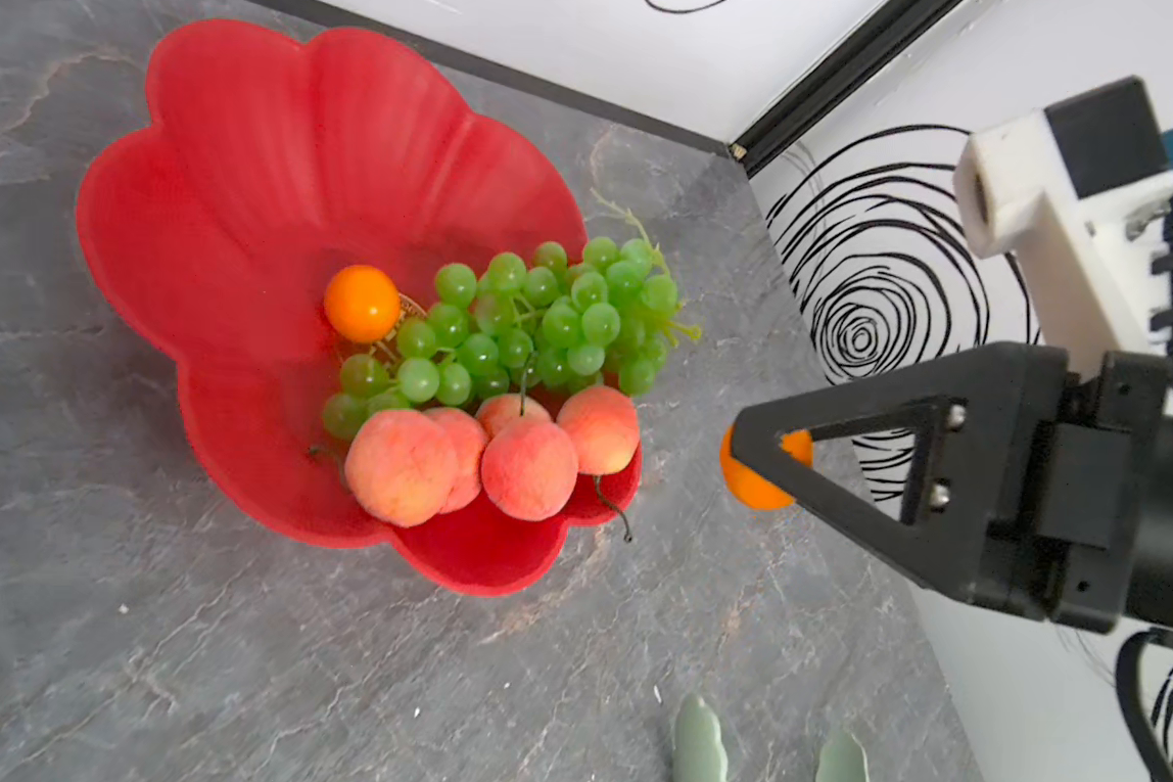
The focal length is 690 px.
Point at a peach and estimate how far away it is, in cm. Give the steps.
Pixel: (531, 456)
Edge pixels: (528, 418), (528, 520)
Size in the image = 520 - 418 = 102 px
Actual size: about 4.1 cm
Distance = focal length * actual size / size in the image = 690 * 4.1 / 102 = 27.7 cm
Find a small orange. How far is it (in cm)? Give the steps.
Pixel: (362, 299)
Edge pixels: (324, 304), (401, 304)
Size in the image = 401 - 324 = 77 px
Actual size: about 3.3 cm
Distance = focal length * actual size / size in the image = 690 * 3.3 / 77 = 29.6 cm
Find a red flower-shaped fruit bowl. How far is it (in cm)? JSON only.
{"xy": [314, 157], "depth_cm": 32.5}
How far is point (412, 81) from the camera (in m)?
0.339
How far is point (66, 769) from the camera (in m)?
0.212
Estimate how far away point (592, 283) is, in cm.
32.2
